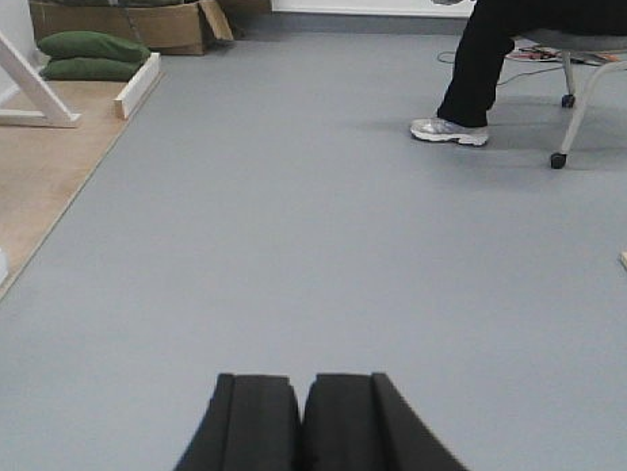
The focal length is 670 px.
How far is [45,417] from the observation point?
1.29 m

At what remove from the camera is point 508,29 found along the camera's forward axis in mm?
2323

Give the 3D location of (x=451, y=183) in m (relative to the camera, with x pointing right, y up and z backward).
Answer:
(0.460, 0.173, -2.257)

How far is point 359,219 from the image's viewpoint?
6.628 ft

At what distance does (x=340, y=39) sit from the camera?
3.79 meters

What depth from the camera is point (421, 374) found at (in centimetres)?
144.4

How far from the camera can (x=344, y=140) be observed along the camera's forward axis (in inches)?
100.34

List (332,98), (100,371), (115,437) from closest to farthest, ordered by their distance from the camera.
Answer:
1. (115,437)
2. (100,371)
3. (332,98)

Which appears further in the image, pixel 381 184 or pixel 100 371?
pixel 381 184

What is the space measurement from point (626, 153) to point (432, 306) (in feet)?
4.30

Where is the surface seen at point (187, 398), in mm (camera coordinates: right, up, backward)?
(-255, -331, -1354)

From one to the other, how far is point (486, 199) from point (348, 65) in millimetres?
1458

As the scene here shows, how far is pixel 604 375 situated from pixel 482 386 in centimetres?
27.4

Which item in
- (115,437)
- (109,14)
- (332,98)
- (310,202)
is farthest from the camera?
(109,14)

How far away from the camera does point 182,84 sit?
3.05 meters

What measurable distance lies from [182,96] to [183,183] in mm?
845

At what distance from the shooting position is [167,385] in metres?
1.39

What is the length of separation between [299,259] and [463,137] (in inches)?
39.13

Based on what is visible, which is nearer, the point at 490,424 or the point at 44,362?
the point at 490,424

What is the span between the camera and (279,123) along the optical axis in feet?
8.79

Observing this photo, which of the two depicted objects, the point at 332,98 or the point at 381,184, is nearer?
the point at 381,184

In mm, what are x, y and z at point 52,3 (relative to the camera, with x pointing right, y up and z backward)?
(-1276, 1135, -3298)

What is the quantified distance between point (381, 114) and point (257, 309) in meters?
1.42
